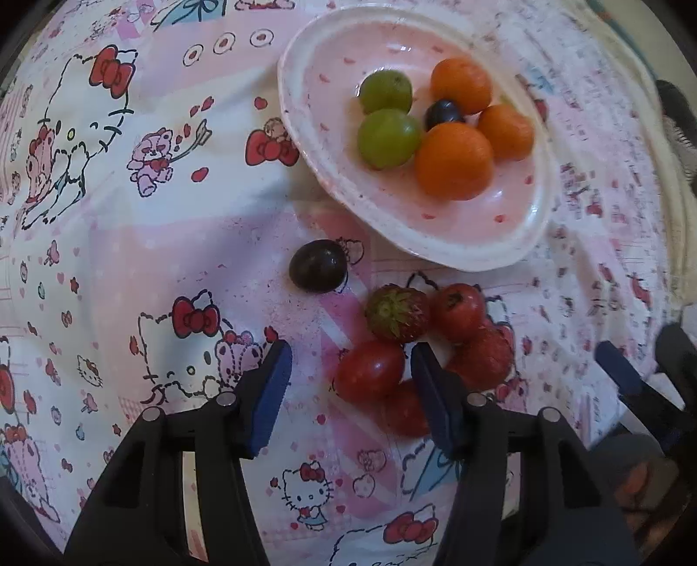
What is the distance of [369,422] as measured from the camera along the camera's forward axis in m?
0.12

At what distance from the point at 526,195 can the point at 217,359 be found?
213 mm

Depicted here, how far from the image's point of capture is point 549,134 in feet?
0.55

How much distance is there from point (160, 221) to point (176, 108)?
2.85 inches

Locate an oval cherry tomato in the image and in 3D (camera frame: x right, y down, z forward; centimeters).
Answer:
[370, 370], at (0.9, 3.9, 11.1)

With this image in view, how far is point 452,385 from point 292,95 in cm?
13.9

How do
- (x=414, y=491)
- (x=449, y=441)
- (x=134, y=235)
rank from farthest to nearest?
1. (x=414, y=491)
2. (x=134, y=235)
3. (x=449, y=441)

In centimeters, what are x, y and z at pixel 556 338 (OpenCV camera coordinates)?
(16.2, 4.6, 16.2)

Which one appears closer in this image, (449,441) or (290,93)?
(449,441)

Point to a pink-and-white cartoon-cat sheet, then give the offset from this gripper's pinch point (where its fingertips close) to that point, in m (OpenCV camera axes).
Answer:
[131,244], offset (-0.094, -0.050, -0.044)

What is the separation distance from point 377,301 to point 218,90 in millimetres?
141

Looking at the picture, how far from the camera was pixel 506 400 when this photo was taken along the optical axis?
0.14 meters

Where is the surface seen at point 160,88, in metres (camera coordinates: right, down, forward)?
(-0.111, -0.112, 0.097)

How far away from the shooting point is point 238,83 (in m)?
0.11

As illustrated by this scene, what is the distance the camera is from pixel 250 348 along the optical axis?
0.365 ft

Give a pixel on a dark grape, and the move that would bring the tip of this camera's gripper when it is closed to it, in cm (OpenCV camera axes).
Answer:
(318, 266), offset (-1.3, -4.0, -1.8)

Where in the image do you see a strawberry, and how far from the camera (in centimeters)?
[397, 314], 11.6 centimeters

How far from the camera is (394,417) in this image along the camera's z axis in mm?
110

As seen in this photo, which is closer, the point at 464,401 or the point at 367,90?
the point at 464,401

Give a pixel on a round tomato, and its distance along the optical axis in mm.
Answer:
(458,311), 122 mm

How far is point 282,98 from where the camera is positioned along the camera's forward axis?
97mm

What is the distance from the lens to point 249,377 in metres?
0.09

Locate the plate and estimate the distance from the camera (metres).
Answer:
(514, 257), 0.132 metres
